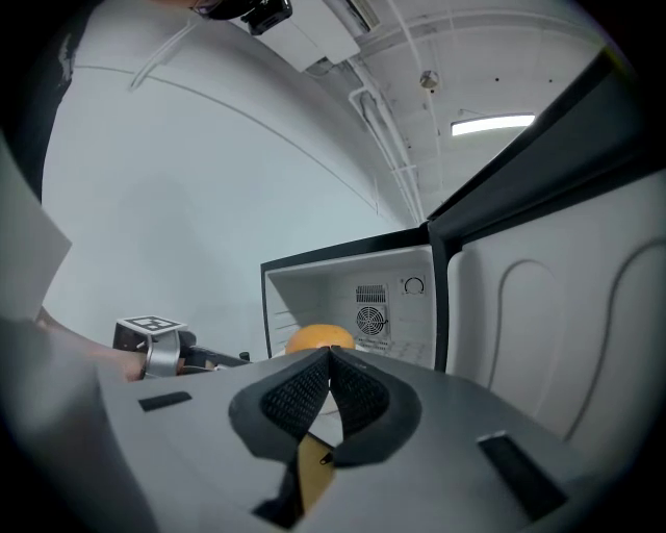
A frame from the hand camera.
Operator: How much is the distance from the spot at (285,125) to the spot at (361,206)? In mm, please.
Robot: 1094 millimeters.
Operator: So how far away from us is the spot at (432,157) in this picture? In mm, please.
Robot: 2416 millimeters.
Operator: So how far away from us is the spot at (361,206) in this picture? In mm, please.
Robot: 1669 millimeters.
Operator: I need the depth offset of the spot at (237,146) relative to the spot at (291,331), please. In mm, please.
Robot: 173 millimeters.
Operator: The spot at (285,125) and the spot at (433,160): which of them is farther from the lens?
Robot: The spot at (433,160).
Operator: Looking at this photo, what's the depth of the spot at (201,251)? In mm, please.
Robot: 478 millimeters.
